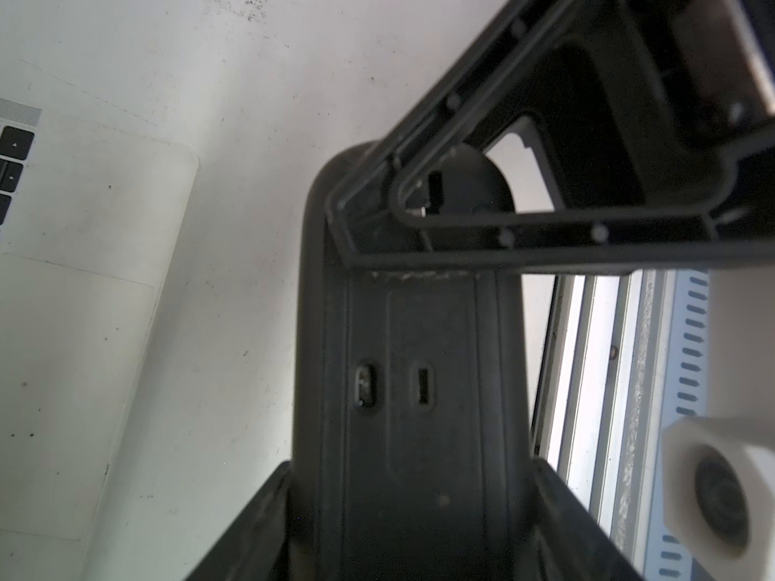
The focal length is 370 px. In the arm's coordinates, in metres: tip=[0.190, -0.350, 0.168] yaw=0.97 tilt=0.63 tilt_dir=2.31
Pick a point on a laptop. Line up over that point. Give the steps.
Laptop: at (43, 203)
Where the gripper would land: (418, 475)
Error right in the image ≈ -0.200 m
Error up in the image ≈ 0.104 m
Image right, in the arm's axes = (cos(yaw), sin(yaw)) = (cos(0.97), sin(0.97)) = (0.565, 0.825)
Image up, in the arm's axes = (-sin(yaw), cos(yaw)) = (-0.825, 0.565)
Move = error right × image right + error up × image up = -0.200 × (0.565, 0.825) + 0.104 × (-0.825, 0.565) = (-0.199, -0.106) m
New position = tip + move = (0.190, -0.350) + (-0.199, -0.106) = (-0.009, -0.456) m
Length of the move = √((-0.199)² + (-0.106)²) = 0.225 m
Lined up already (within 0.02 m)? 0.225 ≥ 0.02, so no
